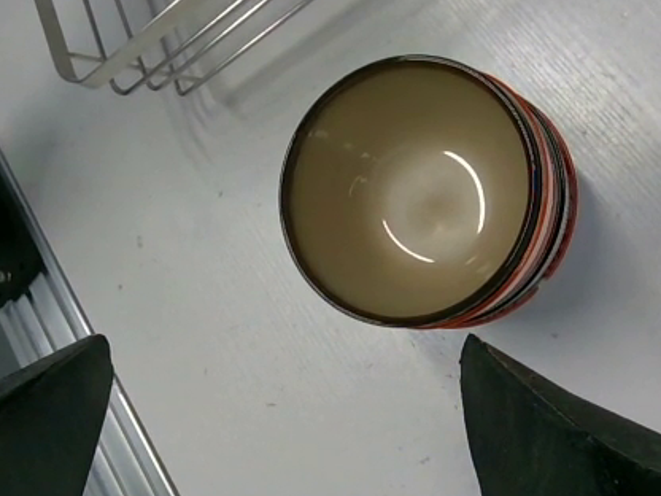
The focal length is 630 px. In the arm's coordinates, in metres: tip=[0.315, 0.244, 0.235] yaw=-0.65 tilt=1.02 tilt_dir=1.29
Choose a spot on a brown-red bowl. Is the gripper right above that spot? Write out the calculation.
Brown-red bowl: at (420, 191)
Going straight down, the gripper lands at: (451, 331)
Gap right in the image ≈ -0.027 m
Gap up in the image ≈ 0.066 m
Image right, in the arm's axes = (cos(yaw), sin(yaw)) = (cos(-0.65), sin(-0.65)) = (0.796, -0.605)
Image up, in the arm's axes = (-sin(yaw), cos(yaw)) = (0.605, 0.796)
Move = gap right × image right + gap up × image up = -0.027 × (0.796, -0.605) + 0.066 × (0.605, 0.796) = (0.018, 0.069) m
Target = tip + move = (0.315, 0.244) + (0.018, 0.069) = (0.333, 0.313) m
Length of the move = √(0.018² + 0.069²) = 0.071 m
Lined up (within 0.02 m)? 0.071 ≥ 0.02, so no
